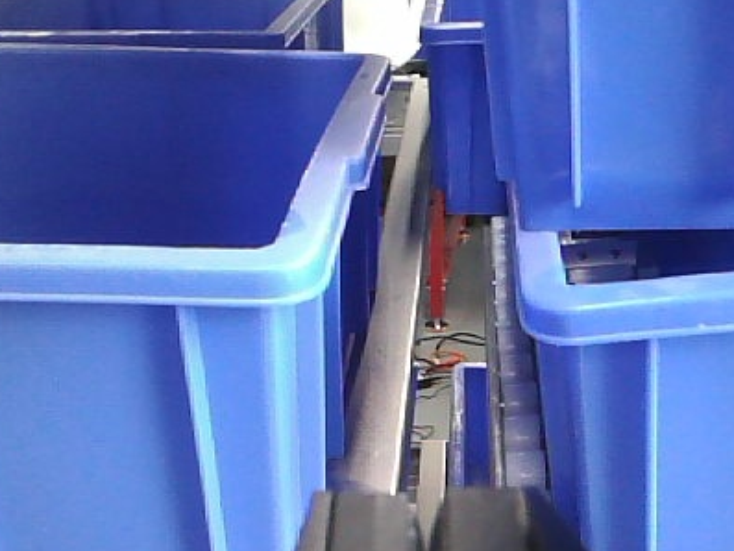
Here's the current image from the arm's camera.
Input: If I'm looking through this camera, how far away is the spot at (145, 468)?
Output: 354 mm
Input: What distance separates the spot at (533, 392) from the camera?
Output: 568 mm
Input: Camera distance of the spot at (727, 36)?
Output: 313 mm
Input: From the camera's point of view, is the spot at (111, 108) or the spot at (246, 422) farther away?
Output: the spot at (111, 108)
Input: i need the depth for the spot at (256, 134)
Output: 624 mm
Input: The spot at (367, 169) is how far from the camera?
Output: 412 mm
